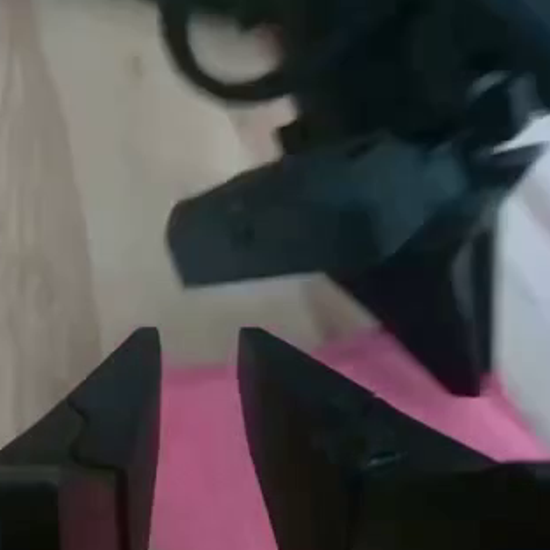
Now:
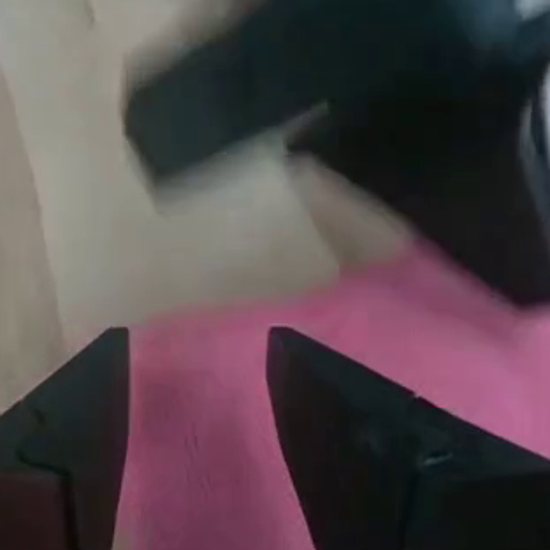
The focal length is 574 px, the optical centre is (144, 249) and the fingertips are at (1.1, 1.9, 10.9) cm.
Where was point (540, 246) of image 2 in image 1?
[465, 345]
